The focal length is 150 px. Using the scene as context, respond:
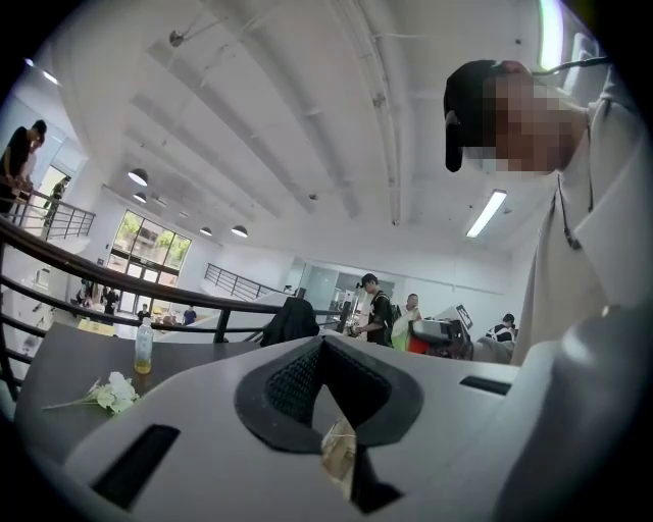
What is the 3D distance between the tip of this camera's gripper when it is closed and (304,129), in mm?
2777

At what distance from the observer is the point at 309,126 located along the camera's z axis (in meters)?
1.971

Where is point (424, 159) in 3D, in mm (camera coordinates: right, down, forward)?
(1542, -1543, 1871)

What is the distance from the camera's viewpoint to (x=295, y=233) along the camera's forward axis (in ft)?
16.620

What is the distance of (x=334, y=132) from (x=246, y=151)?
211.5 cm

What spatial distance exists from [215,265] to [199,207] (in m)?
2.701

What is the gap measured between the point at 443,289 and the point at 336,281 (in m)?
3.583

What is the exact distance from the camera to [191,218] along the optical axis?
16.813 ft

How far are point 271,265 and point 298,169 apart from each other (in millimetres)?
3252

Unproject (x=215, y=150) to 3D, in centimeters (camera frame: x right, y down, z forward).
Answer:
(-264.0, -268.8, 283.9)

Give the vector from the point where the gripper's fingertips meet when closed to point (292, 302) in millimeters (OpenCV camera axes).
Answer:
(-285, 316, 1201)

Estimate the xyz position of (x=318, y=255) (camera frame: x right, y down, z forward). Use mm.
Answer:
(-154, -140, 4527)

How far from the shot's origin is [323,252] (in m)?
4.484

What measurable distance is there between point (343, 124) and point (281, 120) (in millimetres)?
1086

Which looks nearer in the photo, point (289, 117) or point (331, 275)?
point (289, 117)

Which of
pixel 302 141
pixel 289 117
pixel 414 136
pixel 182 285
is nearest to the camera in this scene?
pixel 414 136

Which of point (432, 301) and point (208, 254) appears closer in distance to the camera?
point (432, 301)

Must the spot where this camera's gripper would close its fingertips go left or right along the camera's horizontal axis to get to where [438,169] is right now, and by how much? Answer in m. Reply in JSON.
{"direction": "right", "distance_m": 1.807}

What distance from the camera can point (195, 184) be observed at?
371.4cm

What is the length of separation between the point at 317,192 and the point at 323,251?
166.3cm

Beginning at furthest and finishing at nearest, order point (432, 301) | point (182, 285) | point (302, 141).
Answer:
point (182, 285)
point (432, 301)
point (302, 141)

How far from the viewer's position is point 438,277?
2979 millimetres

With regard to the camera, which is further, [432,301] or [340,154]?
[432,301]

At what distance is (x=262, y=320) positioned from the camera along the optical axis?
2755 mm

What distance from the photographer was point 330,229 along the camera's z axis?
456.9cm

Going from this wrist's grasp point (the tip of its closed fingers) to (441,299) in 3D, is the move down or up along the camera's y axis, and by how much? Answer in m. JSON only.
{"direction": "down", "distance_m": 0.811}

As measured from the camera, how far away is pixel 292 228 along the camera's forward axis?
5170 mm
